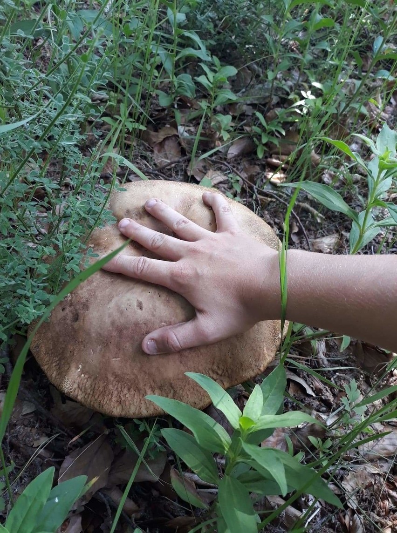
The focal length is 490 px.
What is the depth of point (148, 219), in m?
0.573
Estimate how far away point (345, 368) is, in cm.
70.6
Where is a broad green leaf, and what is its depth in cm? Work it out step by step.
Position in the image: (195, 423)
Edge pixels: (151, 394), (228, 447)
Size in the image = sqrt((228 - 151)^2 + (447 - 394)^2) = 93 px
Actual size ≈ 7.8 cm
Depth = focal length * actual size / size in the image = 490 * 7.8 / 93 = 41.1 cm
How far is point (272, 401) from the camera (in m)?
0.425
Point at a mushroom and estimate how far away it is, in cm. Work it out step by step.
Position in the image: (138, 310)
Edge pixels: (84, 404), (231, 201)
Size in the image = sqrt((231 - 84)^2 + (404 - 201)^2) = 251 px
Actual size ≈ 25.8 cm
Depth = focal length * actual size / size in the image = 490 * 25.8 / 251 = 50.4 cm
